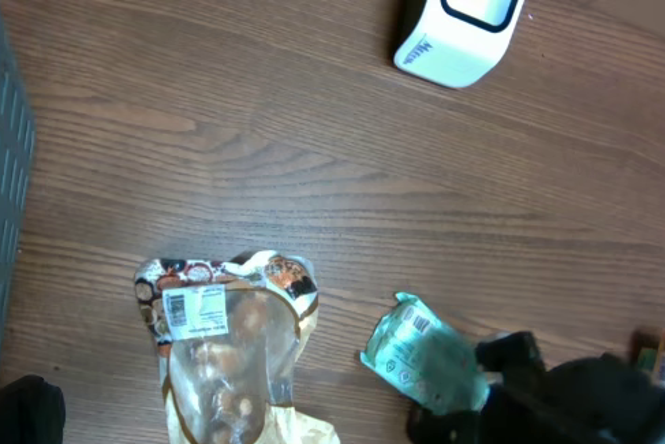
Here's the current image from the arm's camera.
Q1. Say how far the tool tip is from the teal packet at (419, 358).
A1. Approximately 33.6 cm.

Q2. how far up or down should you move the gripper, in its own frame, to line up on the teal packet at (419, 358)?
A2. 19.1 cm down.

